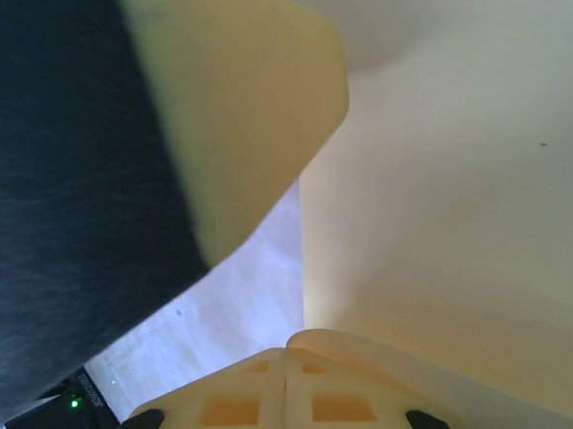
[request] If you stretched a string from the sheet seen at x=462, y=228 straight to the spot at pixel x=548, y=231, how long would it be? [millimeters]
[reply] approx. 15 mm
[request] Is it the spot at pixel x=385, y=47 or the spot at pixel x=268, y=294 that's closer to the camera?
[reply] the spot at pixel x=385, y=47
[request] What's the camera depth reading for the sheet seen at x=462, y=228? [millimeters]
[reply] approx. 76 mm
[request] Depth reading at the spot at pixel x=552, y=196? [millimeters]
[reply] approx. 64 mm
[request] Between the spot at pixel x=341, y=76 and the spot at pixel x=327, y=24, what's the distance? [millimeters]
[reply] approx. 9 mm
